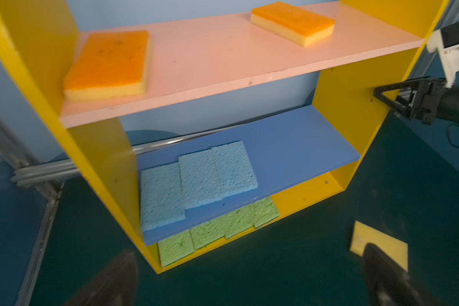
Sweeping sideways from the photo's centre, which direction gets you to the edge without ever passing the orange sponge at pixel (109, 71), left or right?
right
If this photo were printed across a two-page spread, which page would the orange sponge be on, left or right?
left
